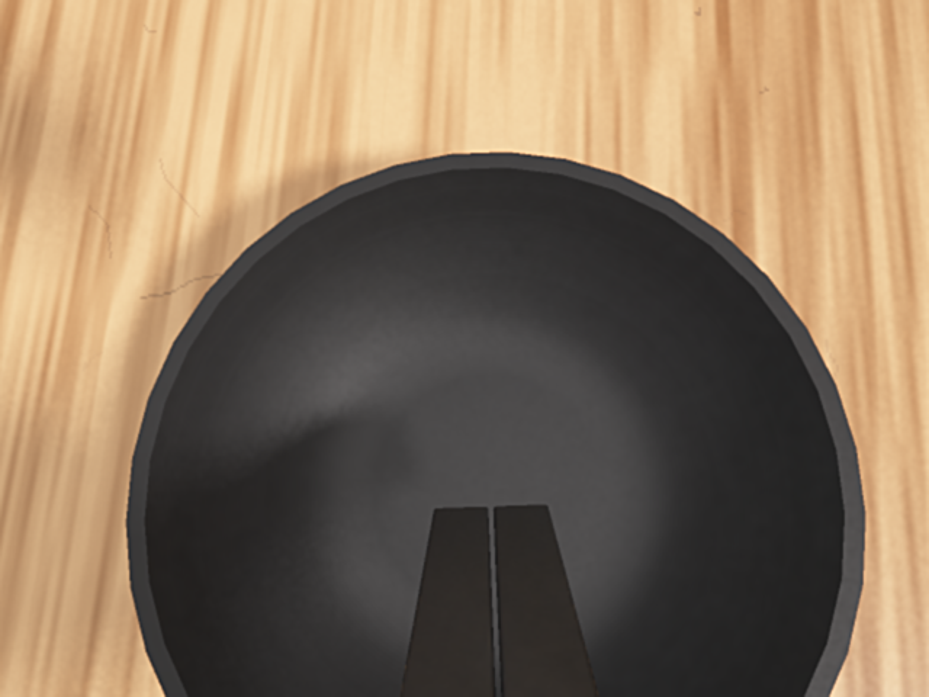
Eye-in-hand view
Prompt: How far is point (39, 318) from the tool's pointing line, up or down, in the wrist camera image? Measure in cm.
Response: up: 1.2 cm

Prompt: aligned with point (337, 86) within 5 cm? Yes or no?
Response: no

Prompt: What is the two-direction offset between the gripper axis and point (340, 235)? Measure in cm.
Response: left: 2.6 cm and up: 3.5 cm

Prompt: Sideways adjustment for point (39, 318)? Measure in cm.
Response: left: 9.7 cm

Prompt: How far ahead of the fingertips is the bowl at (491, 400), measured along the gripper's pointing direction? Measure in cm.
Response: around 4.2 cm

